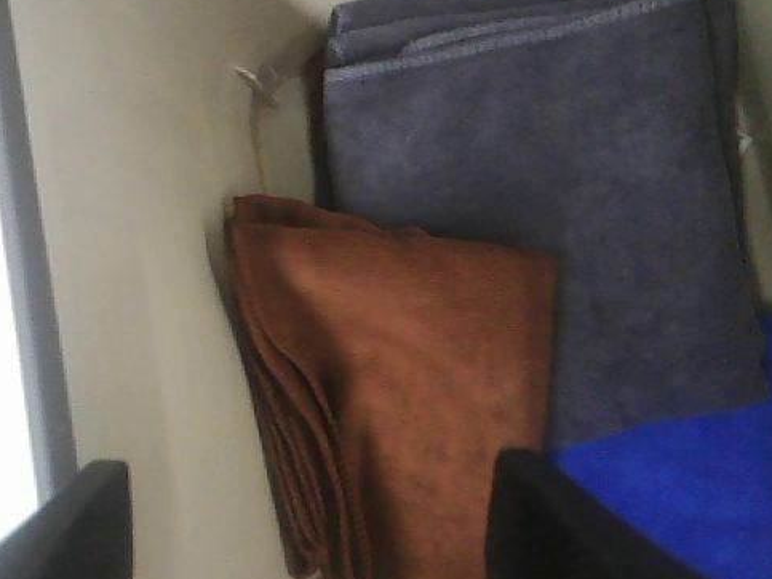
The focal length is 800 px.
Depth to the blue towel @ column 684, row 528, please. [cm] Reply in plain English.
I'd say 31.8 cm.
Right or left: which way to slide the gripper toward the blue towel @ column 684, row 528? Reply in plain English.
Hmm, right.
distance from fingertips to the folded grey towel @ column 542, row 160, in cm? Reply in plain English.
My estimate: 24.6 cm.
Left/right offset of the folded brown towel @ column 406, row 423 with respect to the end effector, in cm? Reply in plain English.
That's 4.2 cm to the right.
